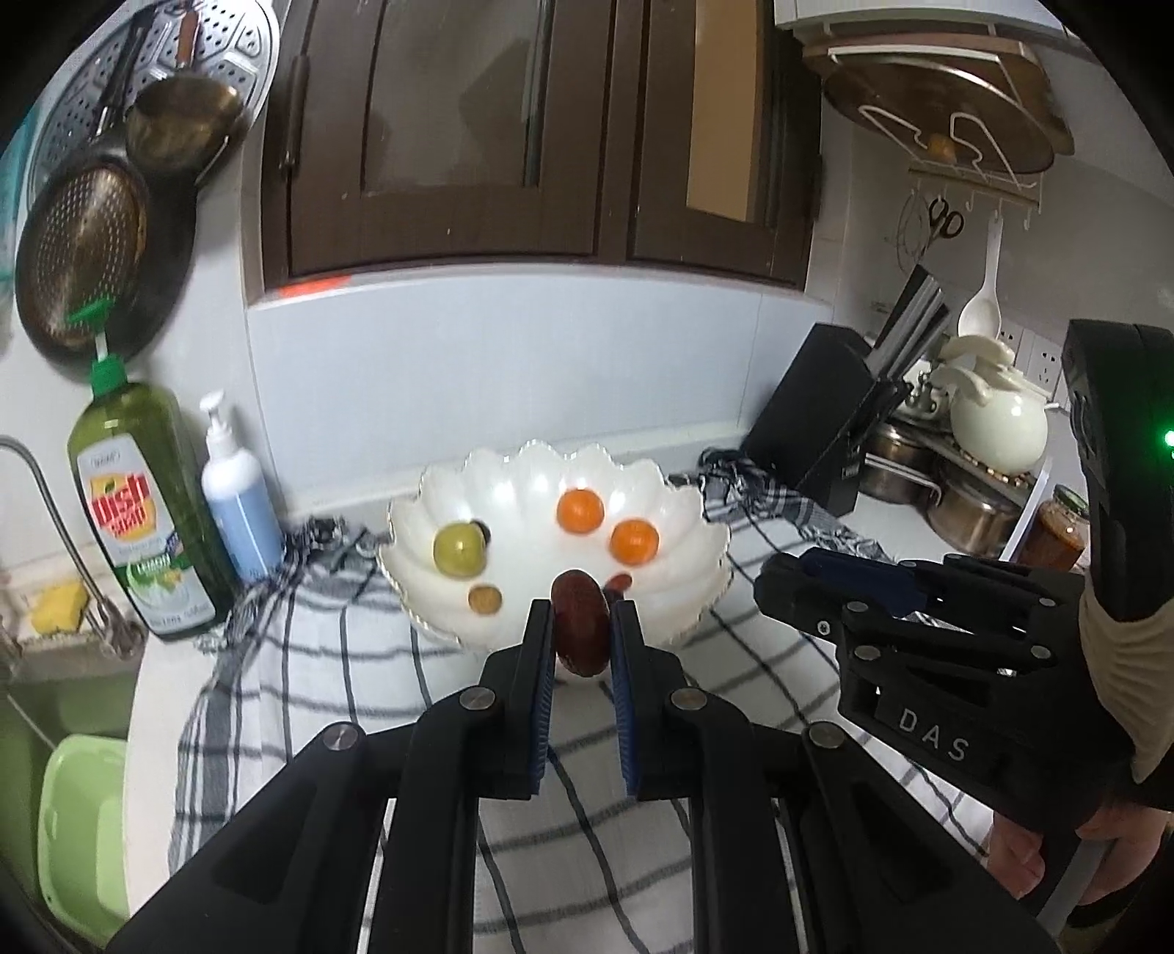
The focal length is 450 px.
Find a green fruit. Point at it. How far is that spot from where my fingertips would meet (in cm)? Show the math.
Where the fingertips would meet: pixel (580, 616), depth: about 13.1 cm
Green fruit: pixel (458, 548), depth: about 36.6 cm
Forward = object depth - fingertip depth = 36.6 - 13.1 = 23.5 cm
Right of the fingertips: about -10.2 cm
Down from the fingertips: about 0.6 cm
Distance = sqrt(forward^2 + right^2 + down^2) = sqrt(23.5^2 + (-10.2)^2 + 0.6^2) = 25.6 cm
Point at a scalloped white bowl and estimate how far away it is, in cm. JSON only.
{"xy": [511, 494], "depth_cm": 46.2}
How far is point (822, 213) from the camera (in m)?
0.555
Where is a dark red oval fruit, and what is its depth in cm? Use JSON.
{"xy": [580, 607], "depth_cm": 12.3}
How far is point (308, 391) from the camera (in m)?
0.352
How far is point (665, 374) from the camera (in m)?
0.529
